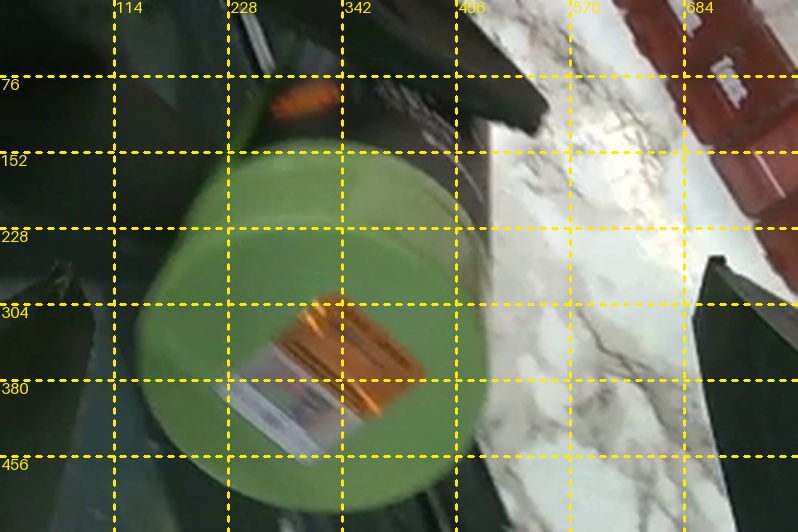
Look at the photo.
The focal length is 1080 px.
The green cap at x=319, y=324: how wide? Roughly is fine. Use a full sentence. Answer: To grasp the green cap at x=319, y=324, the gripper must open about 5 cm.
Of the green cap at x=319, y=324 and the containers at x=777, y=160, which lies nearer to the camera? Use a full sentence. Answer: Of the green cap at x=319, y=324 and the containers at x=777, y=160, the shallower in depth is the green cap.
